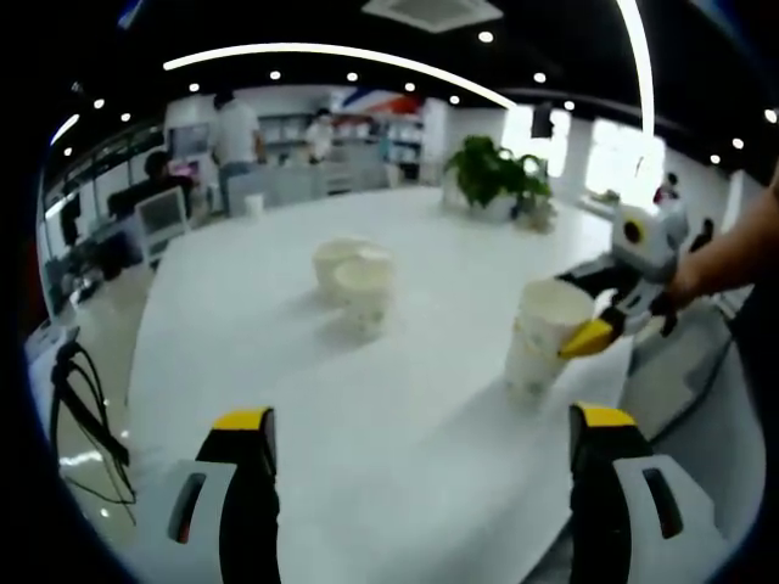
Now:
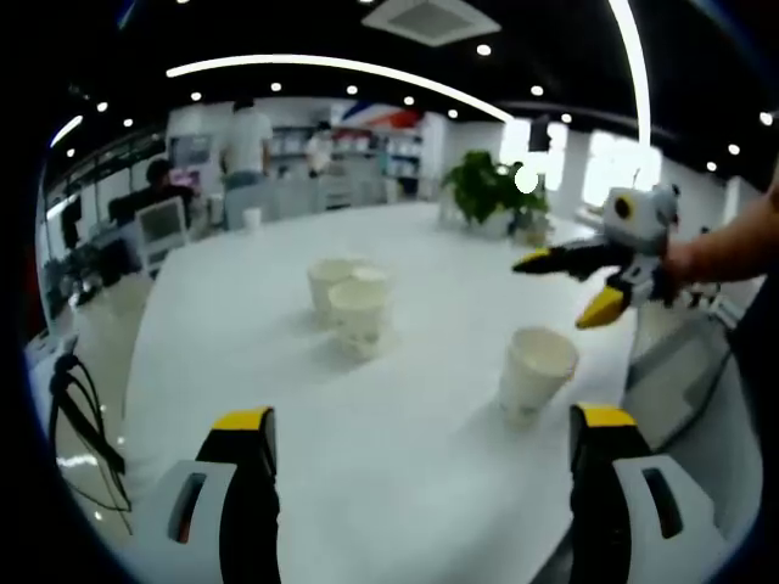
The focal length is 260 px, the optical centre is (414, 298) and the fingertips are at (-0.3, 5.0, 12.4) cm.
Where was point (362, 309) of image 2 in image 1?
[367, 290]
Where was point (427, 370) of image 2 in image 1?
[432, 349]
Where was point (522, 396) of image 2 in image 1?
[529, 372]
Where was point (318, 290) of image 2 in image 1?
[322, 271]
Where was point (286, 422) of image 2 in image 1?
[288, 414]
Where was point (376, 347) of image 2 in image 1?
[381, 326]
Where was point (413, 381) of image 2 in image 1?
[418, 360]
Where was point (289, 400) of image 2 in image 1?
[293, 386]
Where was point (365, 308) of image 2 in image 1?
[370, 289]
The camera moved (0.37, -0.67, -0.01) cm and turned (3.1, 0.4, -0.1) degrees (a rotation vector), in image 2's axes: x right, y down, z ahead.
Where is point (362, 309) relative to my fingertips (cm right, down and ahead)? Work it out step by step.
In image 1: (367, 290)
Lens distortion: small
Corrected for the turn = (367, 290) rotated by (-3.1, -0.4, 0.1) degrees = (365, 304)
Shift in y = 304 - 309 = -5 px, too small to triangulate
Depth by eye ≈ 28.2 cm
Right of the camera ≈ -5.8 cm
Down from the camera ≈ 1.2 cm
From the fingertips = (right, down, depth) - fingertips = (-5.8, 1.2, 28.2) - (-0.3, 5.0, 12.4) = (-5.5, -3.8, 15.8) cm
Between the fingers? no
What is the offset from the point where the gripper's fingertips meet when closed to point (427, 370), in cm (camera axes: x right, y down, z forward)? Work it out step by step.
In image 1: (432, 349)
Lens distortion: small
Corrected for the turn = (432, 349) rotated by (-3.1, -0.4, 0.1) degrees = (430, 364)
Shift in y = 364 - 370 = -6 px, too small to triangulate
Depth by eye ≈ 31.7 cm
Right of the camera ≈ 1.7 cm
Down from the camera ≈ 9.0 cm
From the fingertips = (right, down, depth) - fingertips = (1.7, 9.0, 31.7) - (-0.3, 5.0, 12.4) = (2.0, 4.0, 19.3) cm
Between the fingers? no
